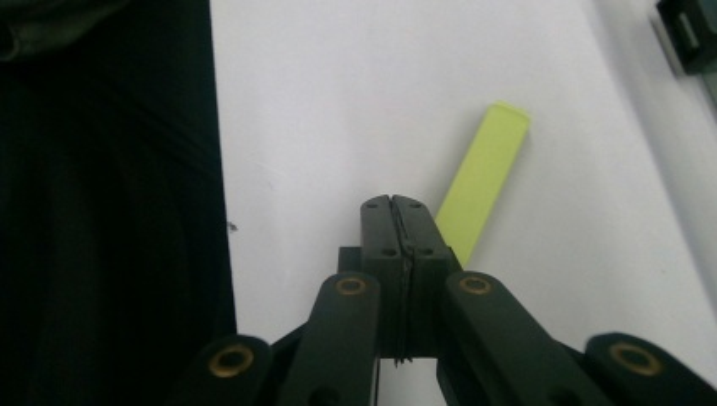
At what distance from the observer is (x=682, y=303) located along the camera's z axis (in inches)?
4.09

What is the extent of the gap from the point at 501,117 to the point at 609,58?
0.154ft

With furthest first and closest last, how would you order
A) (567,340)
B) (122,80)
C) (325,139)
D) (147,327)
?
1. (122,80)
2. (147,327)
3. (325,139)
4. (567,340)

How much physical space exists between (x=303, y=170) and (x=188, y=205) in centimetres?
10.8

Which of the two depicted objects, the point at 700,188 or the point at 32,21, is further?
the point at 32,21

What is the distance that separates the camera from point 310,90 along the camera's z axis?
0.425 ft

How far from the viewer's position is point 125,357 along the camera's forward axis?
0.507 ft

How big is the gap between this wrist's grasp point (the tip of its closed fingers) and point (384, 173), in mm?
18

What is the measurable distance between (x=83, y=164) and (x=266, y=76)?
109mm

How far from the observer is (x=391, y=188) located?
0.119 m

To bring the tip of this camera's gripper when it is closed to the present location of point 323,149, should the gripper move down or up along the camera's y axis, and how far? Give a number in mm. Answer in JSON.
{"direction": "up", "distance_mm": 24}

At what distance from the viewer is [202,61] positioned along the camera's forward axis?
0.226 meters

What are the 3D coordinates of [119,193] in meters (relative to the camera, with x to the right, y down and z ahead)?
(-0.116, -0.004, 0.177)

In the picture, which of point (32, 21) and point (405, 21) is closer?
point (405, 21)

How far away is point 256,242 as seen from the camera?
11.8 cm

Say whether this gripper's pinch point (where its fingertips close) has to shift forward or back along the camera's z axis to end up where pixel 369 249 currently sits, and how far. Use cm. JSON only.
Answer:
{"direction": "back", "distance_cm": 3.7}

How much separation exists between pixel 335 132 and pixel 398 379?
0.255 feet

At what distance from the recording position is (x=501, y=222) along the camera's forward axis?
11.3cm

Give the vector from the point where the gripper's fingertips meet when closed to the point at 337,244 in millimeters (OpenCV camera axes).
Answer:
(-15, 7, 4)

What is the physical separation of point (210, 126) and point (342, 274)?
0.613 feet

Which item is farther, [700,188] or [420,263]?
[700,188]

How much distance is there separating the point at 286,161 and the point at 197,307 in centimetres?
10.3

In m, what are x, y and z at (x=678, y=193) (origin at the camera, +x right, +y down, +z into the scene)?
(0.098, -0.003, 0.111)

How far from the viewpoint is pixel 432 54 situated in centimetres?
12.9

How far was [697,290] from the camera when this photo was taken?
4.11 inches

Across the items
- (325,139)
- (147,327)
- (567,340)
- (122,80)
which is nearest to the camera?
(567,340)

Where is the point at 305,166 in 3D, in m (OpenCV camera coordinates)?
(-0.018, -0.012, 0.123)
